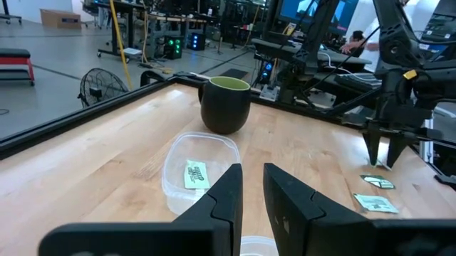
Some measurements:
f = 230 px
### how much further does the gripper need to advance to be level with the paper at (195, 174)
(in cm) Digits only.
21.1

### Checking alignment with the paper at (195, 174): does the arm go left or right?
left

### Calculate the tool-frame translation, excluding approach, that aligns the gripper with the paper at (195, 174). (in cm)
left: 6.3 and down: 12.9

